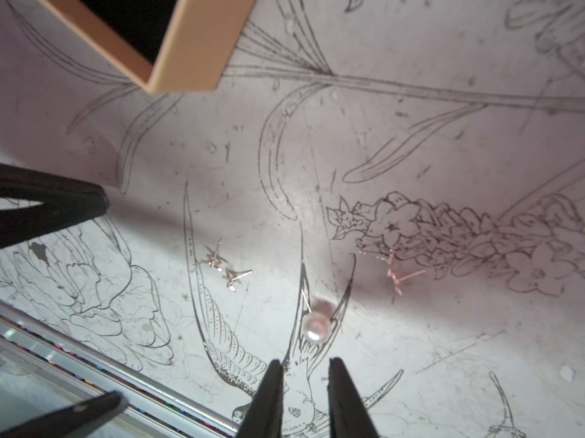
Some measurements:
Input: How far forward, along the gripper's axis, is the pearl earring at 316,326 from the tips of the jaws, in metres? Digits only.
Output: 0.031
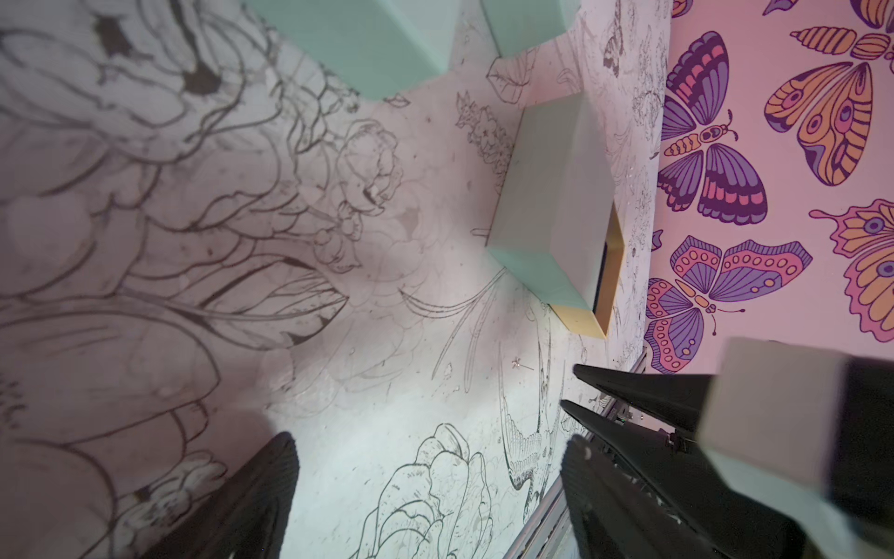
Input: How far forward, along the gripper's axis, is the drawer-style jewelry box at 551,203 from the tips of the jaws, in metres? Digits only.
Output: 0.099
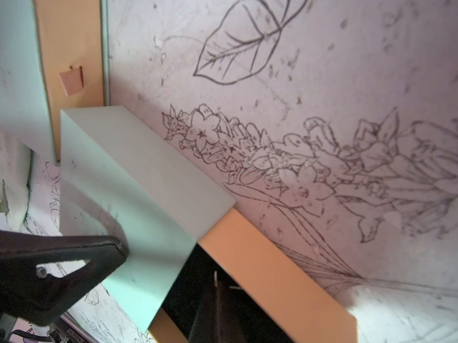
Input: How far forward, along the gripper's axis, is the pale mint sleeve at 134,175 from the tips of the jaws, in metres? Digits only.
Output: 0.017
